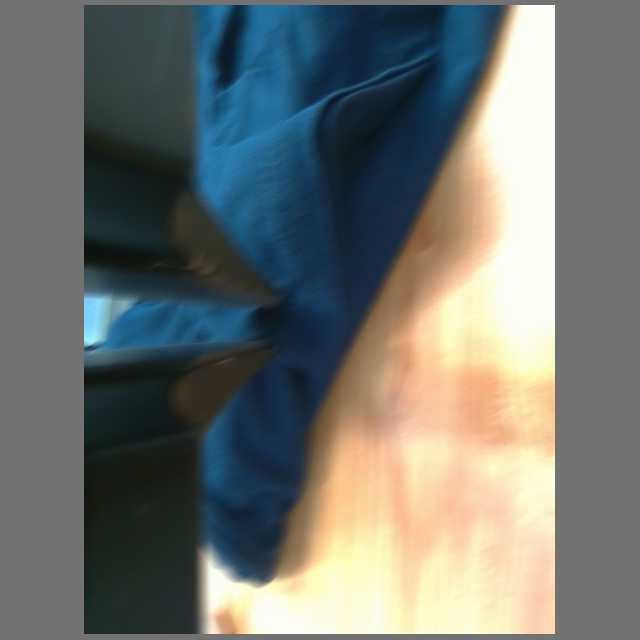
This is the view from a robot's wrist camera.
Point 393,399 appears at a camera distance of 5.7 inches.
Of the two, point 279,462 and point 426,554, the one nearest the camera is point 426,554.
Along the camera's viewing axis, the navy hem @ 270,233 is 6.0 inches out.
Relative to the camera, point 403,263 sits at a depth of 5.9 inches.
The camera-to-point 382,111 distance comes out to 5.7 inches.
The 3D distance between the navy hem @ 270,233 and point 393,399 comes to 2.9 inches.
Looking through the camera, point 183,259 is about 2.6 inches away.
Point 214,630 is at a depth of 7.6 inches.
